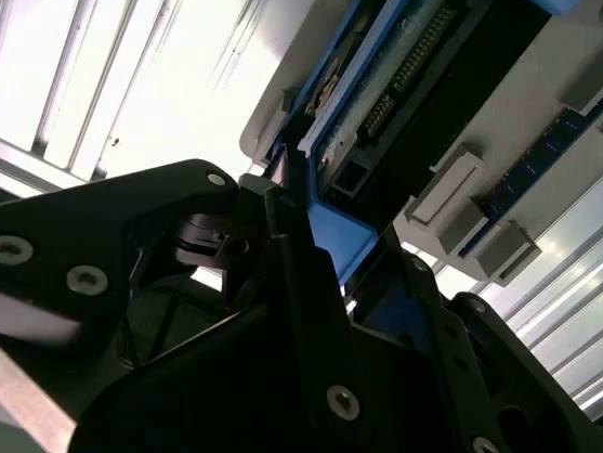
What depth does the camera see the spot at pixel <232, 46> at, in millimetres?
It's roughly 242 millimetres from the lens.
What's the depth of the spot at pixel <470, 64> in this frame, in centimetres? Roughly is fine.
It's about 11 centimetres away.
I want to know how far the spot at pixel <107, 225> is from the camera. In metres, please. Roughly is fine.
It's 0.08 metres away.
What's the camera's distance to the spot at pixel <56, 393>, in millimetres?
Roughly 59 millimetres.
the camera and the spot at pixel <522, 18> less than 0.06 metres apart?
No
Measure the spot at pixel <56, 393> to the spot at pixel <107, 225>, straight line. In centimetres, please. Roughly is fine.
Around 3 centimetres, point to point.
